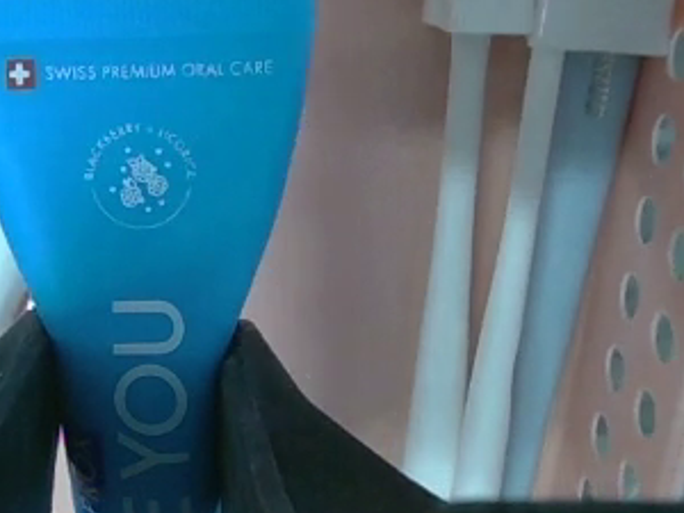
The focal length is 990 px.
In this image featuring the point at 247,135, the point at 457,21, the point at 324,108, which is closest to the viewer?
the point at 247,135

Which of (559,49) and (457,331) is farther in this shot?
(457,331)

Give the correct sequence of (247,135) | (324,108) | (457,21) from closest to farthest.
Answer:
(247,135), (457,21), (324,108)

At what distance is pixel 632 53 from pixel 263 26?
0.087 metres

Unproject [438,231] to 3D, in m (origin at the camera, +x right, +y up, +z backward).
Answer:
(0.018, 0.005, -0.199)

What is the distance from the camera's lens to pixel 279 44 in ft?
0.344

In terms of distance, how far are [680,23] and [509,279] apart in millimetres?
54

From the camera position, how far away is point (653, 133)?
181 millimetres

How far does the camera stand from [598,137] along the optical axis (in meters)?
0.190

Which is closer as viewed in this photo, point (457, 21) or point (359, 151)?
point (457, 21)

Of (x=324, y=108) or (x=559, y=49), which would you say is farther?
(x=324, y=108)

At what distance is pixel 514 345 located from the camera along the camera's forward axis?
200 millimetres

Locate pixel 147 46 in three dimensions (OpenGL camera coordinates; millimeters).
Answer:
(-21, 22, -102)

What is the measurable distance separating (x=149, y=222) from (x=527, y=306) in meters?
0.106

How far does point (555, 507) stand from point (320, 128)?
164 mm

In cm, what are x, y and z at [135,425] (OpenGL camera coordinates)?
(-2.6, -2.1, -12.3)

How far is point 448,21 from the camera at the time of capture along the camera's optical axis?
0.169 meters

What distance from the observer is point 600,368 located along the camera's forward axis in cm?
20.0

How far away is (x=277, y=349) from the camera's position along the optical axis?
0.703 feet

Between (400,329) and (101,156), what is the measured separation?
4.57 inches

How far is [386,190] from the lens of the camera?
0.201m

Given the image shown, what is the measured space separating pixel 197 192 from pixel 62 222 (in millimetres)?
16

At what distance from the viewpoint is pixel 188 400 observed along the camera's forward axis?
0.403ft
